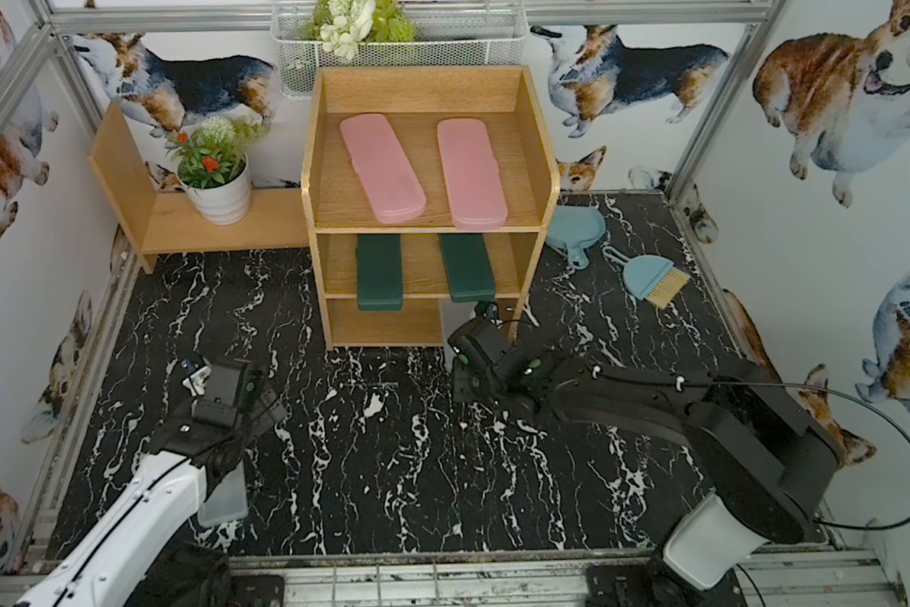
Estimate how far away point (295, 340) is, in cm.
102.3
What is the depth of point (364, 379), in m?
0.969
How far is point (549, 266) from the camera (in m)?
1.127
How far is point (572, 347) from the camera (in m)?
1.009
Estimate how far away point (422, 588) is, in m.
0.774
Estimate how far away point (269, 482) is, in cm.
85.8
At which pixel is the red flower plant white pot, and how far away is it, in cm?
(213, 166), 99.2 cm
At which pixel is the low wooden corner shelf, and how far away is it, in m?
(159, 222), 1.117 m
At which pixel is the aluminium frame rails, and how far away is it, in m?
(664, 579), 0.665 m
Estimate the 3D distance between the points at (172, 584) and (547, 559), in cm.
50.3
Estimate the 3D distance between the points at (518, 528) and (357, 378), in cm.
33.5
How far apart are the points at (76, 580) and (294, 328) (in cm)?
61.0
